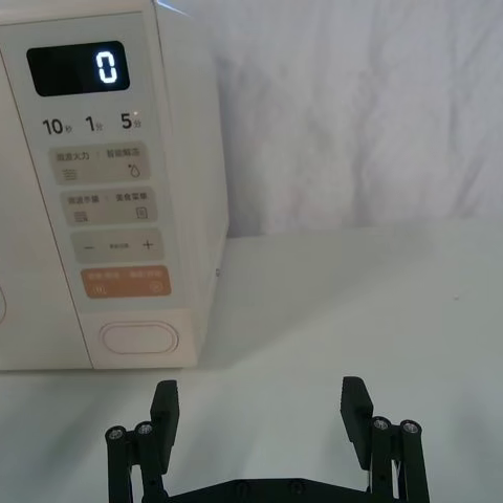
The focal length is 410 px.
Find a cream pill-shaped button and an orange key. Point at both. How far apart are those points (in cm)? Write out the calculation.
Cream pill-shaped button: at (138, 337), depth ≈ 29.2 cm
Orange key: at (127, 281), depth ≈ 27.1 cm
Gap in the image plane ≈ 4.1 cm
Depth gap = 29.2 − 27.1 = 2.1 cm
Straight-line distance = √(gap in the image plane² + depth gap²) = √(4.1² + 2.1²) = 4.6 cm
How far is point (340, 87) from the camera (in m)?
0.544
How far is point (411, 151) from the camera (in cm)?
58.0
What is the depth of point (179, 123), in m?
0.254
